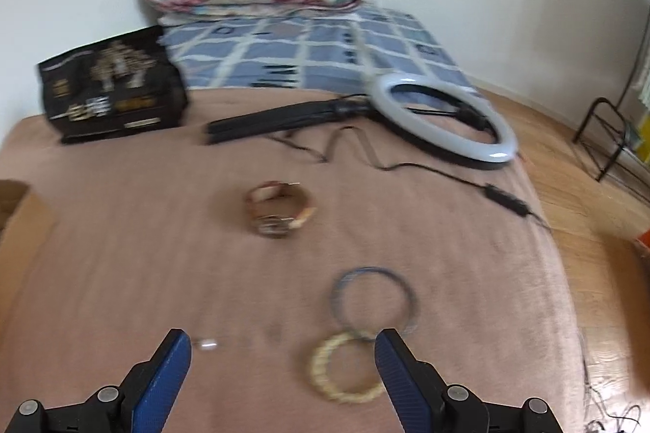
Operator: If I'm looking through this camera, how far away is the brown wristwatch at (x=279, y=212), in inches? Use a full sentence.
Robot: The camera is separated from the brown wristwatch at (x=279, y=212) by 11.3 inches.
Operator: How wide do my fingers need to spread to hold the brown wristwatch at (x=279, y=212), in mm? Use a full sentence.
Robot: Edge to edge, the brown wristwatch at (x=279, y=212) spans 61 millimetres.
